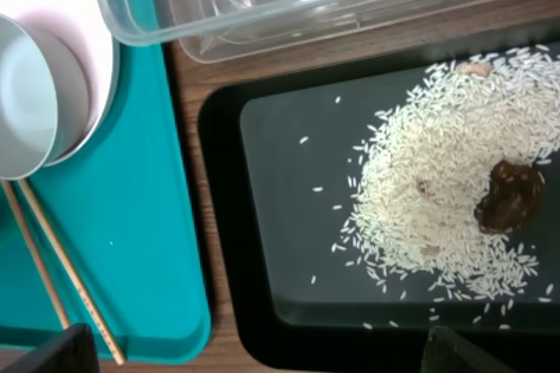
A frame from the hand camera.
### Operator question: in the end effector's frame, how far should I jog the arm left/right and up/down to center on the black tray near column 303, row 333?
right by 32 millimetres, then down by 161 millimetres

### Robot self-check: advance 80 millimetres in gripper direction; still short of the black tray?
yes

